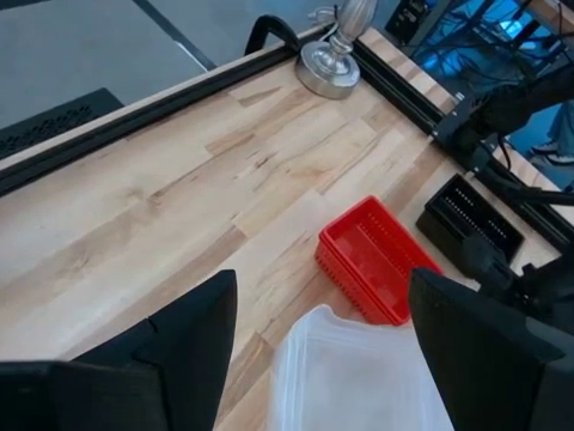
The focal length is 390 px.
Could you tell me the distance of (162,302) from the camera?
0.447m

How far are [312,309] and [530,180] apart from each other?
2.111 ft

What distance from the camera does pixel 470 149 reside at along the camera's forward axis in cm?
78.0

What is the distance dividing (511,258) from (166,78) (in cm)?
174.0

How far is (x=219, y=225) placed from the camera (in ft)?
1.722

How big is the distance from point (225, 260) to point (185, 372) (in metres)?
0.440

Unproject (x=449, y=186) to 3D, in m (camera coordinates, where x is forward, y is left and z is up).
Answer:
(0.655, -0.274, 0.050)

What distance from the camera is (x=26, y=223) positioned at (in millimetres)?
437

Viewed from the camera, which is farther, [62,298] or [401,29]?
[401,29]

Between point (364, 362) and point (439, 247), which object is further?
point (439, 247)

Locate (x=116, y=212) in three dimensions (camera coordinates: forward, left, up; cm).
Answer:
(48.1, 21.2, 0.4)

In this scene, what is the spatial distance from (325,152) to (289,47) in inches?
9.75

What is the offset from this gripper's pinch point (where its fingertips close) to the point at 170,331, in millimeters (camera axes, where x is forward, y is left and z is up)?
(-41, 31, -1)

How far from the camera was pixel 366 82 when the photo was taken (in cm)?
83.0

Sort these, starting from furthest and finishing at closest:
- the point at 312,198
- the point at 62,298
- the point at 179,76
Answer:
the point at 179,76 > the point at 312,198 > the point at 62,298

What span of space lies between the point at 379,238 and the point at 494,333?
0.524m

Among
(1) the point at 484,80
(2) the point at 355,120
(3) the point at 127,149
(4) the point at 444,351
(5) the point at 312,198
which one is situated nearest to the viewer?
(4) the point at 444,351

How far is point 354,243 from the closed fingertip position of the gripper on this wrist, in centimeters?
48.5

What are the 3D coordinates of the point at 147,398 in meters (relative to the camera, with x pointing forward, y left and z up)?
(0.054, 0.020, -0.026)

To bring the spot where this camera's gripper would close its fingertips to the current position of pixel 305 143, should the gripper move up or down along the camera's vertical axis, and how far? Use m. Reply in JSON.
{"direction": "up", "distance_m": 0.145}

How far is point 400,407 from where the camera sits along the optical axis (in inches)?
19.06

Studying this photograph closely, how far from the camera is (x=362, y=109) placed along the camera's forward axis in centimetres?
77.6

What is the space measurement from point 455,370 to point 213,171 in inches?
20.31

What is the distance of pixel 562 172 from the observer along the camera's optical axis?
254.6cm

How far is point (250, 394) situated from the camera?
43.0 cm

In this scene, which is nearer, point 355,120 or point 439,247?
point 439,247

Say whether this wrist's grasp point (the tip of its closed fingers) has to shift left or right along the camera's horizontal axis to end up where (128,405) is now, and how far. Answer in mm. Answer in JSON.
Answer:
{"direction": "left", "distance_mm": 31}
